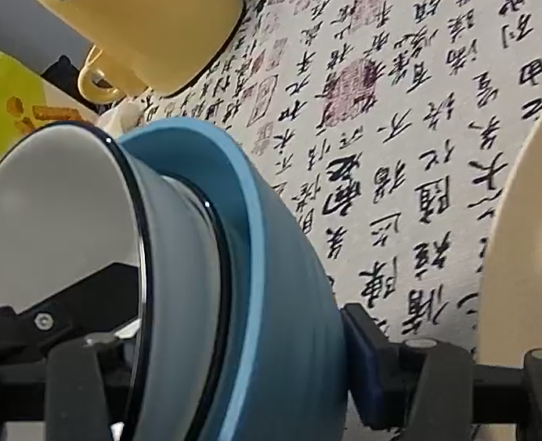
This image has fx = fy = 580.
**What is the distance between point [438, 392] and point [493, 250], measured point to point in centimetres? Round it.**
11 centimeters.

**quick check: point [464, 276] or point [141, 111] closer to cam?**
Point [464, 276].

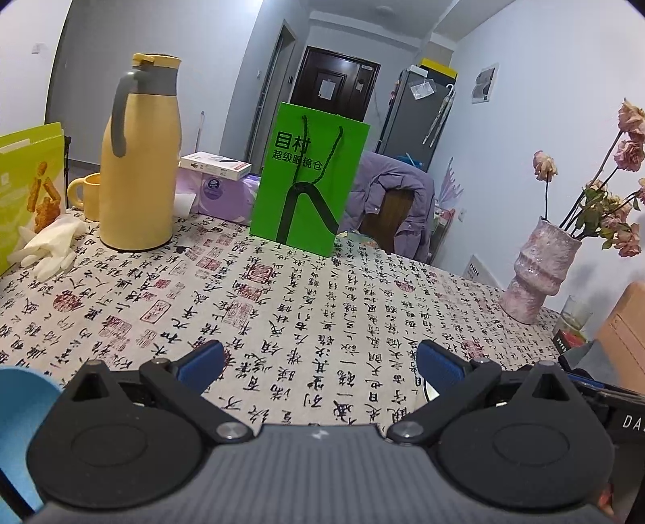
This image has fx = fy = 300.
**What is the distance between point [165, 167] and point [390, 111], measured point to point in centimetres? Round it.**
302 centimeters.

**quick check: point [494, 178] or point [90, 129] closer to cam?**
Point [494, 178].

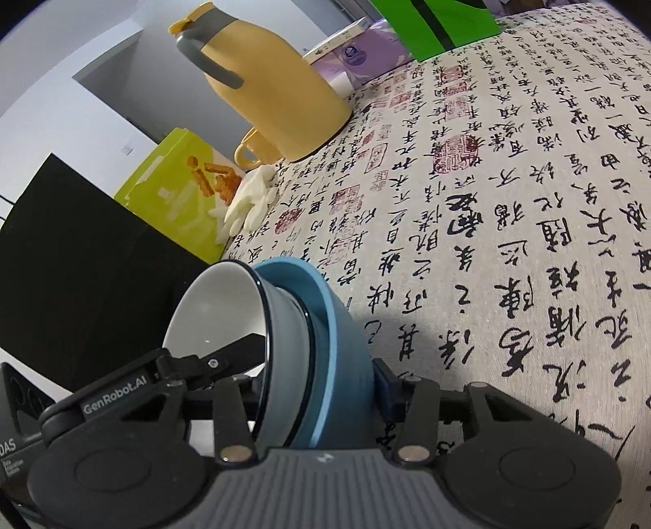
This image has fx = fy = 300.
**What is the distance between point [512, 79] and point [288, 453], measured point to point in centimetres? Round it.**
38 centimeters.

**quick check: point [512, 79] or point [288, 453] closer to cam?**
Point [288, 453].

